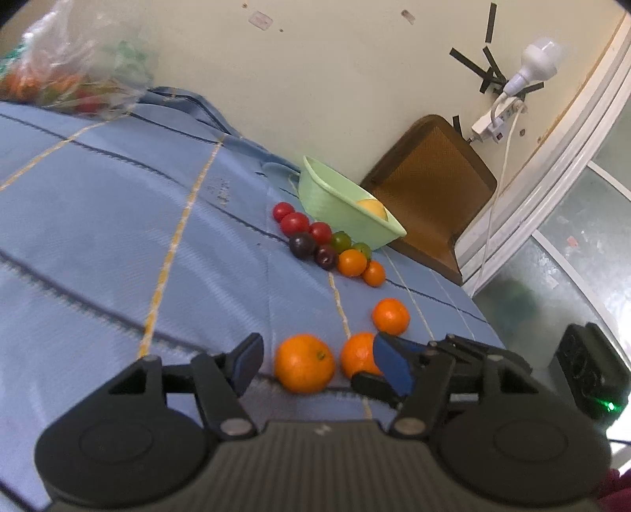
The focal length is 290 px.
Q: Hey, how wide's the dark plum-like fruit seen at column 301, row 242? Use a full sentence.
A: To fit around the dark plum-like fruit seen at column 301, row 242, the fingers should spread 1.0 inches.
Q: How far does the dark plum-like fruit seen at column 301, row 242 sit from the blue cloth seen at column 88, row 219? Use a full sentence.
A: The straight-line distance between the blue cloth seen at column 88, row 219 and the dark plum-like fruit seen at column 301, row 242 is 7.5 inches.
Q: What's the distance from my viewpoint to the large yellow fruit seen at column 378, row 210? Use a full sentence.
A: The camera is separated from the large yellow fruit seen at column 378, row 210 by 16.7 inches.
